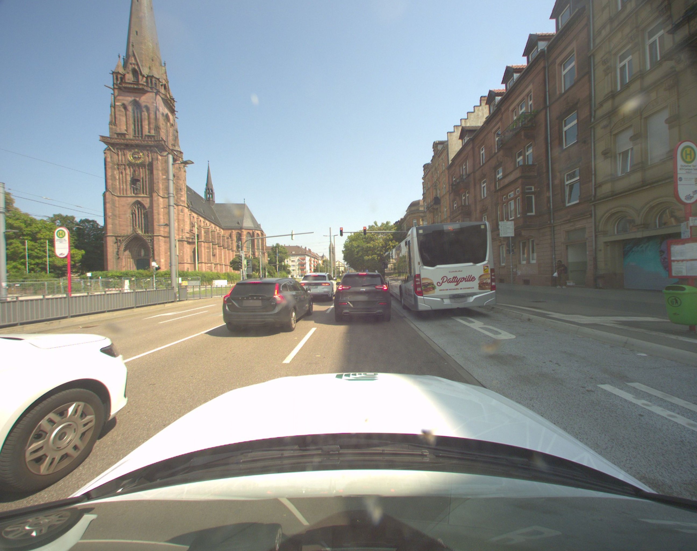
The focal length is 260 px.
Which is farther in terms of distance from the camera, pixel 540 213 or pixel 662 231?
pixel 540 213

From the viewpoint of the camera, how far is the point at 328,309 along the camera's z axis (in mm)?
11513

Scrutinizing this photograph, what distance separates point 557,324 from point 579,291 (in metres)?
10.2

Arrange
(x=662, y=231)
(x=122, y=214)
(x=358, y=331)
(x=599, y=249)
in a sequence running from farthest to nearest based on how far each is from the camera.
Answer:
(x=122, y=214)
(x=599, y=249)
(x=662, y=231)
(x=358, y=331)

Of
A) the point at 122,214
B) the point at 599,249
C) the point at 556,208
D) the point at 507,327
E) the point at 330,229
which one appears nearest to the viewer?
the point at 507,327

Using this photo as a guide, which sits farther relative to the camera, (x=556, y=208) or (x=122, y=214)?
(x=122, y=214)

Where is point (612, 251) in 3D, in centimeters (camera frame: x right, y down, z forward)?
(1391, -119, 1399)

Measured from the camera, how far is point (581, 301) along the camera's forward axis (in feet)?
33.7

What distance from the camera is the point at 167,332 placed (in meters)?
7.63

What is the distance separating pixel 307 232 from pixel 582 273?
2121 centimetres

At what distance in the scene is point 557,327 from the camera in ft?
20.3

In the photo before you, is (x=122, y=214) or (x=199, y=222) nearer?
(x=122, y=214)

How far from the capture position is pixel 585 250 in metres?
16.7

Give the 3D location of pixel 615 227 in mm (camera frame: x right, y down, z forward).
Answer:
(13892, -2410, 13814)

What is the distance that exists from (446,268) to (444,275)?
0.78 feet

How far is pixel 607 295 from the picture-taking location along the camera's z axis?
445 inches

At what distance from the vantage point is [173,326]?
8.53 metres

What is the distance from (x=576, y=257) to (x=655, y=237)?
4.43 meters

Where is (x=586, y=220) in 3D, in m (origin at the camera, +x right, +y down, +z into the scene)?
(13.46, -3.03, 15.07)

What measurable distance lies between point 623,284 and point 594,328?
1273 centimetres

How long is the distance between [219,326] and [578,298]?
14178mm

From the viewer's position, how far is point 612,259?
14.0 meters

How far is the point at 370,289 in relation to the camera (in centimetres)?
794
